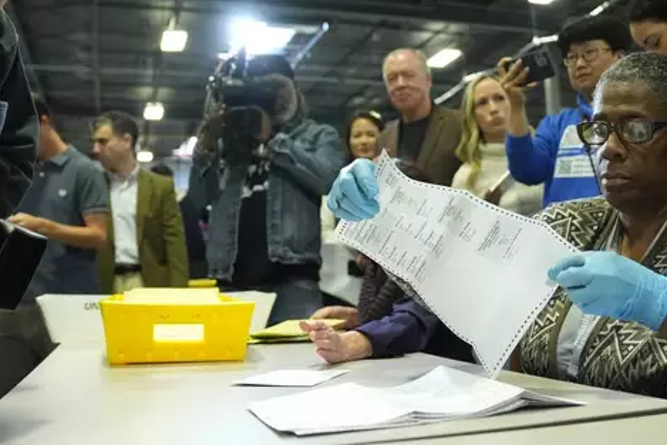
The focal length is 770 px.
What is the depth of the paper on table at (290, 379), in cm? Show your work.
Endpoints: (233, 385), (347, 369)
True size ≈ 18.5 cm
Size in pixels = √((347 − 233)² + (385 − 369)²) = 115 px
Depth = focal length × true size ÷ size in pixels = 770 × 18.5 ÷ 115 = 123.9 cm
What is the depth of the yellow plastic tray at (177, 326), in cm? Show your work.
Endpoints: (102, 327), (251, 322)
True size ≈ 28.2 cm
Size in pixels = √((251 − 102)² + (327 − 322)²) = 149 px
Depth = focal length × true size ÷ size in pixels = 770 × 28.2 ÷ 149 = 145.7 cm
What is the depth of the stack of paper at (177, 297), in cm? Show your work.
Endpoints: (123, 295), (219, 296)
True size ≈ 19.2 cm
Size in pixels = √((219 − 123)² + (296 − 295)²) = 96 px
Depth = focal length × true size ÷ size in pixels = 770 × 19.2 ÷ 96 = 154.0 cm
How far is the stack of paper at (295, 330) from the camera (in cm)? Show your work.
Endpoints: (249, 342), (345, 321)
True size ≈ 22.5 cm
Size in pixels = √((345 − 249)² + (342 − 321)²) = 98 px
Depth = focal length × true size ÷ size in pixels = 770 × 22.5 ÷ 98 = 176.8 cm
